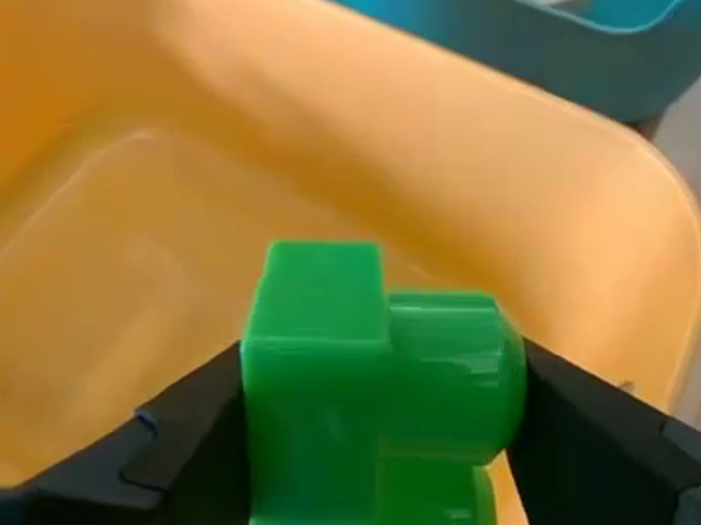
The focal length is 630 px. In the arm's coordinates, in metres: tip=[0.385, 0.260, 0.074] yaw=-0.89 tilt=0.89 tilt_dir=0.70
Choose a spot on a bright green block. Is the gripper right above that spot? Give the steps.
Bright green block: at (377, 390)
Where the gripper would land: (390, 369)
Offset right in the image ≈ -0.004 m
Offset up in the image ≈ -0.013 m
Image right, in the arm's axes = (cos(yaw), sin(yaw)) = (cos(-0.89), sin(-0.89)) = (0.629, -0.777)
Image up, in the arm's axes = (-sin(yaw), cos(yaw)) = (0.777, 0.629)
Move = offset right × image right + offset up × image up = -0.004 × (0.629, -0.777) + (-0.013) × (0.777, 0.629) = (-0.013, -0.005) m
New position = tip + move = (0.385, 0.260) + (-0.013, -0.005) = (0.372, 0.255) m
Distance to move = √((-0.013)² + (-0.005)²) = 0.014 m
Lined up (within 0.02 m)? 0.014 < 0.02, so yes
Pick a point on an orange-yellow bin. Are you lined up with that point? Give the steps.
Orange-yellow bin: at (97, 217)
Where the gripper would land: (390, 369)
Offset right in the image ≈ -0.097 m
Offset up in the image ≈ 0.087 m
Image right, in the arm's axes = (cos(yaw), sin(yaw)) = (cos(-0.89), sin(-0.89)) = (0.629, -0.777)
Image up, in the arm's axes = (-sin(yaw), cos(yaw)) = (0.777, 0.629)
Move = offset right × image right + offset up × image up = -0.097 × (0.629, -0.777) + 0.087 × (0.777, 0.629) = (0.007, 0.130) m
New position = tip + move = (0.385, 0.260) + (0.007, 0.130) = (0.392, 0.390) m
Distance to move = √(0.007² + 0.130²) = 0.130 m
Lined up (within 0.02 m)? 0.130 ≥ 0.02, so no
